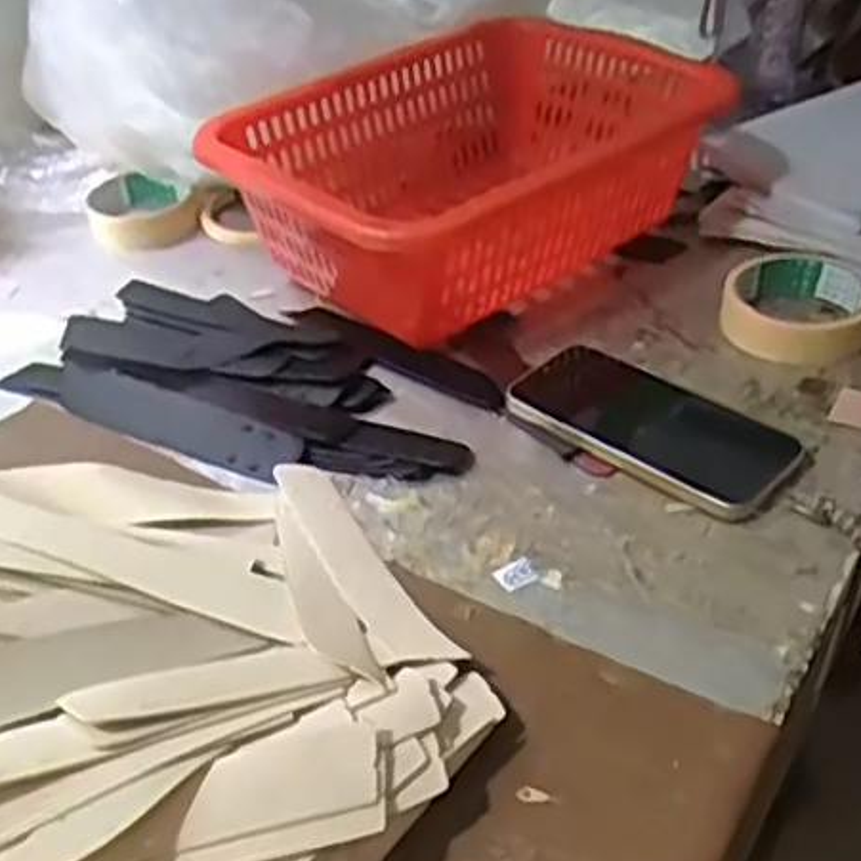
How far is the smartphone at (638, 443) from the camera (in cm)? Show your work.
Edge pixels: (522, 375), (777, 490)
Actual size parallel to the image plane ≈ 15.8 cm
Size in the image = √((777 - 522)² + (490 - 375)²) = 280 px
Focal length ≈ 1100 px
Distance from the camera = focal length × actual size / size in the image = 1100 × 15.8 / 280 = 62.1 cm
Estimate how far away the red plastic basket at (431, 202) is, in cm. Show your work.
Edge pixels: (268, 251), (735, 81)
Actual size parallel to the image plane ≈ 34.1 cm
Size in the image = √((735 - 268)² + (251 - 81)²) = 497 px
Distance from the camera = focal length × actual size / size in the image = 1100 × 34.1 / 497 = 75.5 cm
